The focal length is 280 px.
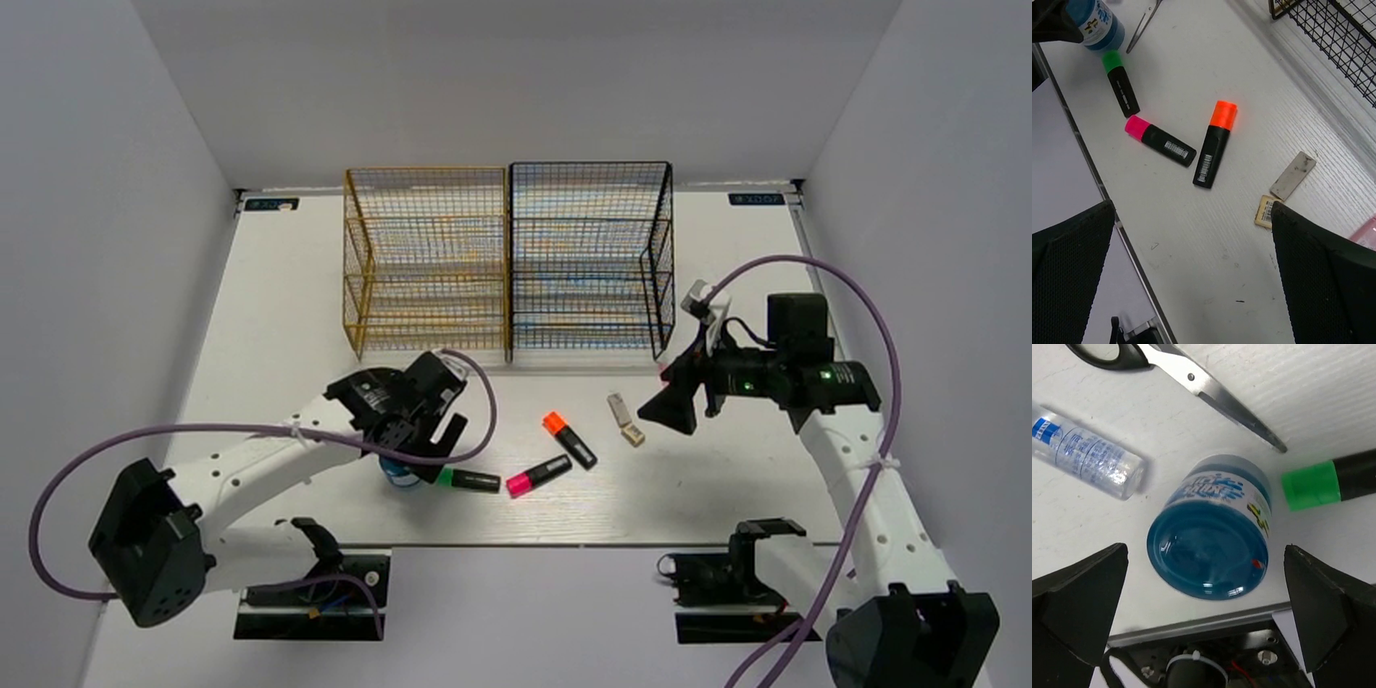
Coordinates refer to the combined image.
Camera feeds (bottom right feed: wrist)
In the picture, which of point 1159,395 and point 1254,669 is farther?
point 1254,669

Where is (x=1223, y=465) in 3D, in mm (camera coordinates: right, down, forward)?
(12, -30, 171)

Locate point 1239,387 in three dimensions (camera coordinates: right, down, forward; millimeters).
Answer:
(21, -75, 166)

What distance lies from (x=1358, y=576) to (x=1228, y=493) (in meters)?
0.140

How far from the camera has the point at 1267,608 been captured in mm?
252

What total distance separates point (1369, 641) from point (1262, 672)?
0.861ft

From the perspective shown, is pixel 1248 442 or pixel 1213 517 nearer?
pixel 1213 517

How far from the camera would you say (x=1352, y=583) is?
90mm

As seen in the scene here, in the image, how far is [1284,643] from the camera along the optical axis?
0.263 metres

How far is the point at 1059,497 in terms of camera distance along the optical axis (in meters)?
0.243

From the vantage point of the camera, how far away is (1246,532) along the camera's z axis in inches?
5.23

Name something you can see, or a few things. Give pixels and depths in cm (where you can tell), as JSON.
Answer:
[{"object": "clear glue bottle", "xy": [1075, 450]}, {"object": "green-ended highlighter", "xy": [1364, 474], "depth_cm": 15.9}, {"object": "blue round tub", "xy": [1209, 530], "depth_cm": 13.7}]

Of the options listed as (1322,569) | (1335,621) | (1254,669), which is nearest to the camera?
(1335,621)

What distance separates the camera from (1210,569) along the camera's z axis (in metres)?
0.149

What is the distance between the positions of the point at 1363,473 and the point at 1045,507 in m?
0.250

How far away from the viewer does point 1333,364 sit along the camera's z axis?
14.9 centimetres

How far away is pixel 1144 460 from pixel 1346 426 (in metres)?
0.134

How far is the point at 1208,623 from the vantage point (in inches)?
11.00
